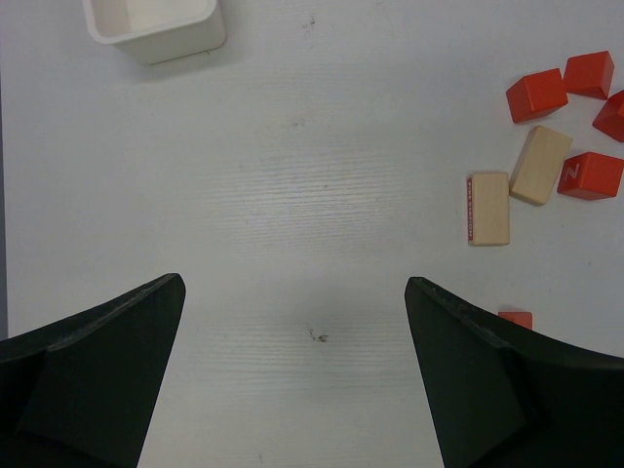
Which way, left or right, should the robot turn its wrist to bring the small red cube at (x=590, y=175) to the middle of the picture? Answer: right
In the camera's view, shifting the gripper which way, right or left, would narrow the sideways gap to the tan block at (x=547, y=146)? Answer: right
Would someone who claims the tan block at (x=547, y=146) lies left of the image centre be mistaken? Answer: yes
